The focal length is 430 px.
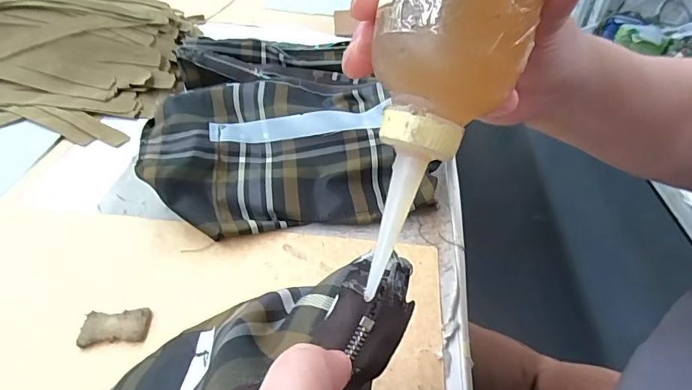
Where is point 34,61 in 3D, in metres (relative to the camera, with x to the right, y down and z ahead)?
(-0.423, -0.182, 0.595)

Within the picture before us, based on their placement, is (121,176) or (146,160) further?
(121,176)

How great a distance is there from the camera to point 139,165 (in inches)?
16.49

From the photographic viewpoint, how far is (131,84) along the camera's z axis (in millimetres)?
603

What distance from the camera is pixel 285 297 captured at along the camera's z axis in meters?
0.212

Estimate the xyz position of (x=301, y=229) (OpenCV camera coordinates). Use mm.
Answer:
(-43, 34, 424)

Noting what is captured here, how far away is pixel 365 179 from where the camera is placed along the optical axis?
44.5 centimetres

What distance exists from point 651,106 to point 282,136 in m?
0.322

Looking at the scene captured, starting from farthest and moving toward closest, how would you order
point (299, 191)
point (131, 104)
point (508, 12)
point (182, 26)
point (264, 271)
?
point (182, 26), point (131, 104), point (299, 191), point (264, 271), point (508, 12)

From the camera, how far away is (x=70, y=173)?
48.2cm

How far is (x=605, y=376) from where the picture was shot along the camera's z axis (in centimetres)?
44.3

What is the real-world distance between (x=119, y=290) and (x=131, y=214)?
0.316 feet

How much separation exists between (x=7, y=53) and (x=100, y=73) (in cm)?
12.8

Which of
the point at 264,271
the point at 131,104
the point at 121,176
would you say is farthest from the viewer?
the point at 131,104

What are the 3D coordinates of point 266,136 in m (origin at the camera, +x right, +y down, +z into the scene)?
(-0.085, -0.063, 0.465)

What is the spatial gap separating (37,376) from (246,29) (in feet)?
2.273

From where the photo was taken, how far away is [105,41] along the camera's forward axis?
612 millimetres

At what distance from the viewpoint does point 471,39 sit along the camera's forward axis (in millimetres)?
138

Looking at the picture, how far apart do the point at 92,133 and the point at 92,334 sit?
11.94 inches

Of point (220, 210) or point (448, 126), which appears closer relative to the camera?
point (448, 126)

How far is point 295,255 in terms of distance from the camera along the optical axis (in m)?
0.399

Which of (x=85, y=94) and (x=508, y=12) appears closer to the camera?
(x=508, y=12)

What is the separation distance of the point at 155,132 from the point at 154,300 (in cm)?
18.5
